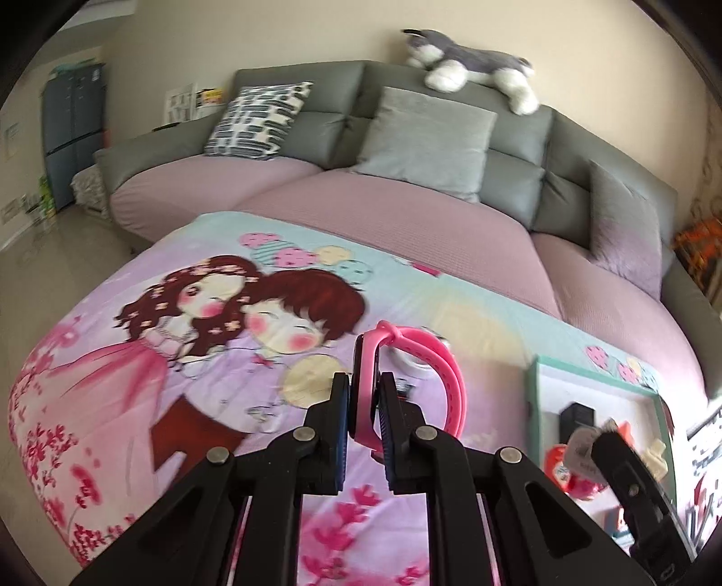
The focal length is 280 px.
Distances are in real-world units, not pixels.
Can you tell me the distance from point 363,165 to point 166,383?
77.7 cm

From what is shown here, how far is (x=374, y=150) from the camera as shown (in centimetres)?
74.6

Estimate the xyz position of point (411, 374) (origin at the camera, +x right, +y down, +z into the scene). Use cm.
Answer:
(5.2, 6.5, 27.1)

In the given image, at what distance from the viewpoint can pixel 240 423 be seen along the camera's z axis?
209 millimetres

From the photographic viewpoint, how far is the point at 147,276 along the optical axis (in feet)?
1.03

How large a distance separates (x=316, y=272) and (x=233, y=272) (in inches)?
4.47

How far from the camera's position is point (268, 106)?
0.80 m

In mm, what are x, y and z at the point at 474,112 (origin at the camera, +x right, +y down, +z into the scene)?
(382, -656, 688)

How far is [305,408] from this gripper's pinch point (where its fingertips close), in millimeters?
124

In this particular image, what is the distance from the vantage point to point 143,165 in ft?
2.60

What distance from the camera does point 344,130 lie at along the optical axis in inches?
35.90

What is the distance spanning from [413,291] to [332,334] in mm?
133

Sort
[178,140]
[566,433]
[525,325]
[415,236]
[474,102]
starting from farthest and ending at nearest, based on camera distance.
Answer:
1. [178,140]
2. [474,102]
3. [415,236]
4. [525,325]
5. [566,433]

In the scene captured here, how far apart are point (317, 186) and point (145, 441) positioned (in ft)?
2.15

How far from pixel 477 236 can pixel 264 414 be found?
54.2 cm

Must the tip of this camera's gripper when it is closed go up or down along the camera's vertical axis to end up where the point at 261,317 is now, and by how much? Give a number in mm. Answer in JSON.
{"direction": "up", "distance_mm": 27}

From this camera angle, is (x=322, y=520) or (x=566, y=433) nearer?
(x=322, y=520)

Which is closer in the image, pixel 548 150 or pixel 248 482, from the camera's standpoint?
pixel 248 482

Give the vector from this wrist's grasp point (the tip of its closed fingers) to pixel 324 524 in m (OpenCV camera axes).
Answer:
(-0.026, 0.123, 0.027)

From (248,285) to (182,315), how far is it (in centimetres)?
9.3

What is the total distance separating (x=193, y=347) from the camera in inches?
9.97

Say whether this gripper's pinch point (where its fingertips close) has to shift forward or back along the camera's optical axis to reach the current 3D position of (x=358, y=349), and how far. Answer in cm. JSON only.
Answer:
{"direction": "back", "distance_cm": 1.8}

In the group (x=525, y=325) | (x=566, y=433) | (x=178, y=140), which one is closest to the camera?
(x=566, y=433)

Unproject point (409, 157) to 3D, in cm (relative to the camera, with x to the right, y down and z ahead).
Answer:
(14.5, -45.2, 72.1)

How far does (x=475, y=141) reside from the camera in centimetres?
69.8

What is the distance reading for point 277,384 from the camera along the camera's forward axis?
9.65 inches

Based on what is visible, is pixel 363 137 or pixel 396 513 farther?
pixel 363 137
